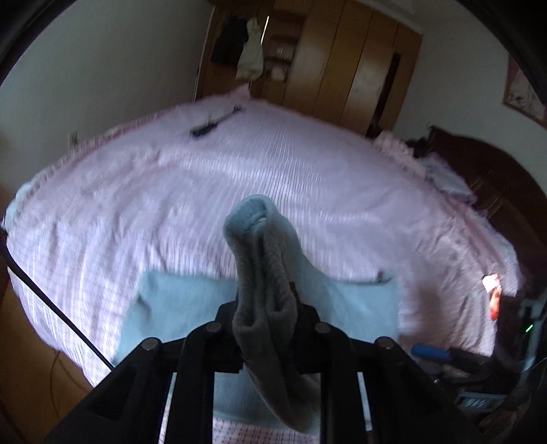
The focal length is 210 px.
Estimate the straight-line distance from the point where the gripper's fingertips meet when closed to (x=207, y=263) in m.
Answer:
0.141

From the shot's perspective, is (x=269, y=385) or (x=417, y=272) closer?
(x=269, y=385)

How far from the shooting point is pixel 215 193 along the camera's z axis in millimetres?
357

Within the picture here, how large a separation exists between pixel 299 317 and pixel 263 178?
1.230 ft

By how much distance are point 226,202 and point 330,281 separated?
208 millimetres

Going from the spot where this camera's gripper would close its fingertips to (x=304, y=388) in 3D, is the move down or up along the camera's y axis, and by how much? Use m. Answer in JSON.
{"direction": "down", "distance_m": 0.045}

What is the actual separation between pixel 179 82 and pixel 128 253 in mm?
2989

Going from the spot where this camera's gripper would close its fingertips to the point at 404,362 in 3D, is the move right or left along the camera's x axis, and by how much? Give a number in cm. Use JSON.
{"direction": "right", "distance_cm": 5.0}

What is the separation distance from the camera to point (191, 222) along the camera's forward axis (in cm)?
28.9

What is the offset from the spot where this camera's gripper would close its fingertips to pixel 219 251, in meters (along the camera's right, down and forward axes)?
(-0.058, -0.010, 0.137)

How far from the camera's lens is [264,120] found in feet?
2.928

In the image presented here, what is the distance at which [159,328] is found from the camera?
19.0cm

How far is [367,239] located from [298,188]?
182 millimetres

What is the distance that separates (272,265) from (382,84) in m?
3.070

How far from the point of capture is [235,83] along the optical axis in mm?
2528

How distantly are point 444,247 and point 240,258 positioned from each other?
0.622 metres

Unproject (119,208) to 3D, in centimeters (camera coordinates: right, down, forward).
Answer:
(-22.3, -3.7, 26.3)

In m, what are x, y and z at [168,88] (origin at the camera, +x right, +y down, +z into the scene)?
(-1.212, -1.817, 1.966)

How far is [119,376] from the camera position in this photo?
46mm

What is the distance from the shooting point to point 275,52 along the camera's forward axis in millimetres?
2069

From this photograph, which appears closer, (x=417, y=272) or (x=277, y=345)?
(x=277, y=345)

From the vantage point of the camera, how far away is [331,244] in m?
0.323

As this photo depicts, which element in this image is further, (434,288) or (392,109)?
(392,109)

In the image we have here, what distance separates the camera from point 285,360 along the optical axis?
0.082m

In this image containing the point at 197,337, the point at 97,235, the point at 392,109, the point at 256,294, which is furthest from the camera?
the point at 392,109

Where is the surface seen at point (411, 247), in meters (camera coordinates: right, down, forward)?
(0.333, 0.035, 0.390)

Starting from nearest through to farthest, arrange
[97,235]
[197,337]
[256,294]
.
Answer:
[197,337] → [256,294] → [97,235]
